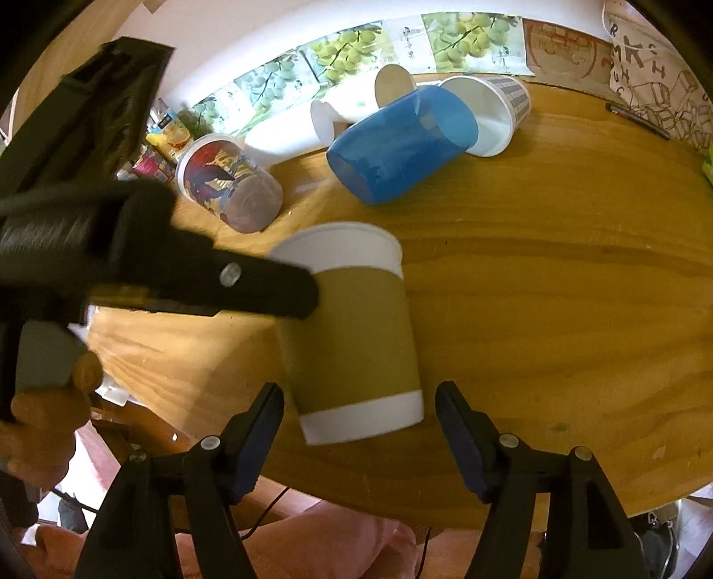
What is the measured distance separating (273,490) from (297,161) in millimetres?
1080

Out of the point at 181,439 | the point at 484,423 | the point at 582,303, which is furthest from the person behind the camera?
the point at 181,439

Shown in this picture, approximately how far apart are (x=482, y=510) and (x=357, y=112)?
32.9cm

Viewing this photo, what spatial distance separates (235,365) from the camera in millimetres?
182

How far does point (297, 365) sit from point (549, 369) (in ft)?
0.41

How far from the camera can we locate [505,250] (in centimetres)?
15.0

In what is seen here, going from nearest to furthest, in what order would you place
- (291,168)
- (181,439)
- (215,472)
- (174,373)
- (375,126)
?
1. (215,472)
2. (375,126)
3. (174,373)
4. (291,168)
5. (181,439)

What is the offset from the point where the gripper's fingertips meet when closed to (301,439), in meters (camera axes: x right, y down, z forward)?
(-0.036, 0.037, 0.017)

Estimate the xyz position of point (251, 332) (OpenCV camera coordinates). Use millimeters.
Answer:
(-80, 13, 188)

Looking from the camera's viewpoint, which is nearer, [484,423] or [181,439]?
[484,423]

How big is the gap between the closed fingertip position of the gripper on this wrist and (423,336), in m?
0.04

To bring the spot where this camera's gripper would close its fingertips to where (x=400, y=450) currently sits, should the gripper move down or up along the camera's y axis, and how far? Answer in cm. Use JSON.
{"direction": "down", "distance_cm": 3.3}

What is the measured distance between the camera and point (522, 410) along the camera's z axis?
0.11m

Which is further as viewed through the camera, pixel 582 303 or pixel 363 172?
pixel 363 172

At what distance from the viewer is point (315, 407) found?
0.324ft

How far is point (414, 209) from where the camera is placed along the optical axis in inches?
7.24

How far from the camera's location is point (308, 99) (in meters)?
0.36

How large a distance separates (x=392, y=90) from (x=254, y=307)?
25.0cm

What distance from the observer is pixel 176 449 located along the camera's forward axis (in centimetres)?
105.2

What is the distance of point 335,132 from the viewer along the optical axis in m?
0.26

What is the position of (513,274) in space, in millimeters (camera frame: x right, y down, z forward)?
(89, -24, 143)

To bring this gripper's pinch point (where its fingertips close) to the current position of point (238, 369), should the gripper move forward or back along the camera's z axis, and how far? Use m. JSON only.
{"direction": "forward", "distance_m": 0.051}

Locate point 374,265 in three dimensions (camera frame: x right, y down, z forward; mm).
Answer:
(5, -19, 107)

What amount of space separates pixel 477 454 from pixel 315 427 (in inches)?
2.37

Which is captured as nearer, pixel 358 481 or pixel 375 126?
pixel 358 481

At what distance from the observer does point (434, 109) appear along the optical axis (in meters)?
0.15

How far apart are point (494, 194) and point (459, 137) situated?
1.95 inches
